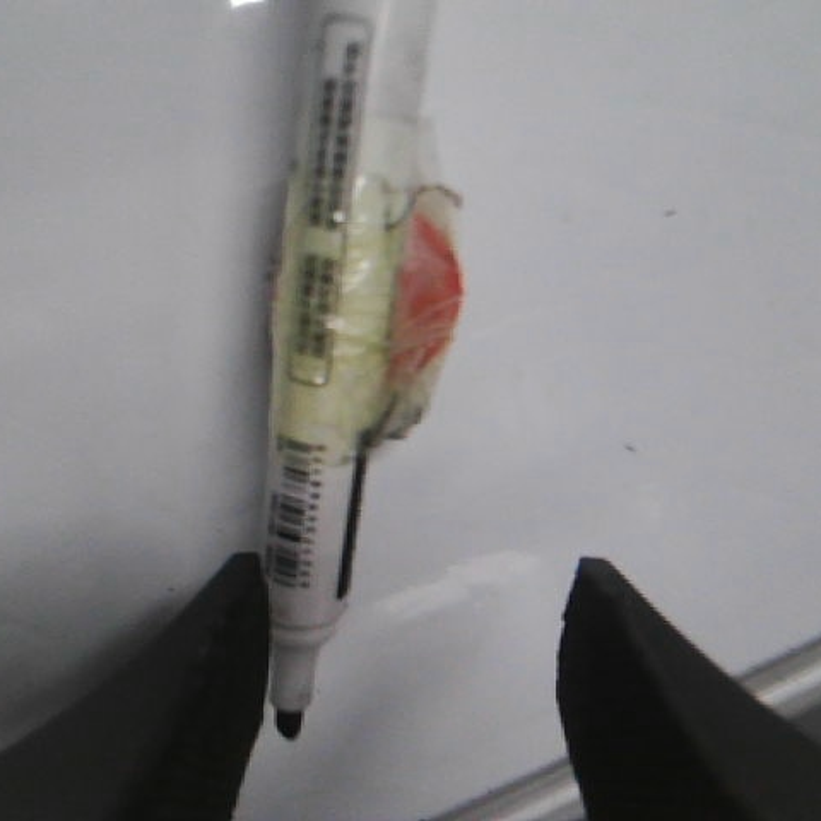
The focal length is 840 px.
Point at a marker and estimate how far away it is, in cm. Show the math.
Pixel: (354, 175)
Opposite edges: (274, 360), (386, 372)
Apparent span = sqrt((386 - 274)^2 + (372 - 360)^2) = 113 px
True span ≈ 1.5 cm
Distance = focal length * true span / apparent span = 840 * 1.5 / 113 = 11.2 cm
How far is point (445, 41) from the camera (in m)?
0.124
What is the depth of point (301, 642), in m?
0.128
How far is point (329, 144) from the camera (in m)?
0.103
